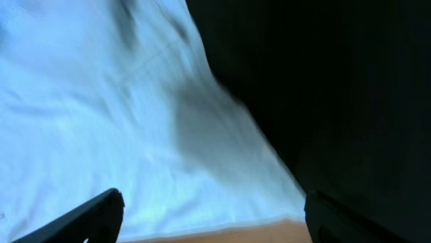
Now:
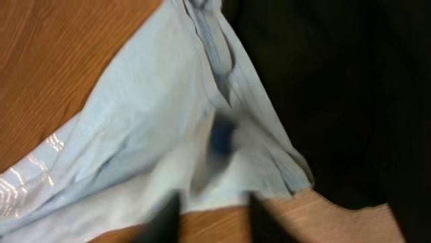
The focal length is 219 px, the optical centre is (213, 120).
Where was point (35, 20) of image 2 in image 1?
out of view
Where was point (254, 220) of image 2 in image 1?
on the gripper
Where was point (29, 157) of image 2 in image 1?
out of view
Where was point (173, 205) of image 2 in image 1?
on the gripper
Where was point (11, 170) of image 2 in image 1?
out of view
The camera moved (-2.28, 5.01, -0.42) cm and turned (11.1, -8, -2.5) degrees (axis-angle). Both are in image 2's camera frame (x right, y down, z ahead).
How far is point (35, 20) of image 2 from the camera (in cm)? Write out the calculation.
Same point in image 1: out of view, so can't triangulate
Depth ~ 24.8 cm
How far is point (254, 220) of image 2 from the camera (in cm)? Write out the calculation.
Same point in image 1: it moves with the camera, so can't triangulate
Depth ~ 7.8 cm
